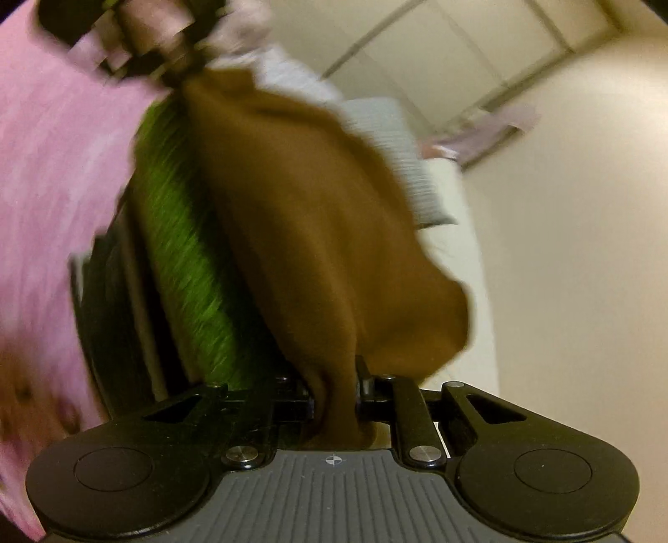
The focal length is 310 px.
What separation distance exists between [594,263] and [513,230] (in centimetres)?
33.8

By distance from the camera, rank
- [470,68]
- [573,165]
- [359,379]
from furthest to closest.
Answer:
[470,68]
[573,165]
[359,379]

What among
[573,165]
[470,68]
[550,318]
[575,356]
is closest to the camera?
[575,356]

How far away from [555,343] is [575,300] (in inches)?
4.07

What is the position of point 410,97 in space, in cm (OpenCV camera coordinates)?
(55.7, -127.1, 176.7)

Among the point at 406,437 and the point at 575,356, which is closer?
the point at 406,437

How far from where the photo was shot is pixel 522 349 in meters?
0.527

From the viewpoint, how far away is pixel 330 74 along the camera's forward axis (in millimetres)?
1759

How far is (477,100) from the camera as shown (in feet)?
5.492

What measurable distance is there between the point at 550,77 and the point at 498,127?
79.2cm

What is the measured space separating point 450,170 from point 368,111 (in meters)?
0.657

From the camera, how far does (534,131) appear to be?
1072mm

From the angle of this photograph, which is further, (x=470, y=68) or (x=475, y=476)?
(x=470, y=68)

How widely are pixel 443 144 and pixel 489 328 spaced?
1.282 m

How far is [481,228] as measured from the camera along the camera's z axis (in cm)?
93.6

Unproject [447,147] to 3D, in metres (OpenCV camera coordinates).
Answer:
(0.646, -0.752, 1.477)

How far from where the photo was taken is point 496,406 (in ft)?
0.245

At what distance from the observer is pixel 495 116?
1.428m

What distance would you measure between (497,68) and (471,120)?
51.0 cm

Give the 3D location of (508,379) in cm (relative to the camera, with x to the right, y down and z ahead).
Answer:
(34.6, 17.5, 51.0)

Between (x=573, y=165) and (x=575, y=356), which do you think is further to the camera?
(x=573, y=165)

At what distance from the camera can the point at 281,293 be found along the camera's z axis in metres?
0.120

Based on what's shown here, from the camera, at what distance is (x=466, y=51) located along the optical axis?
1.469 m
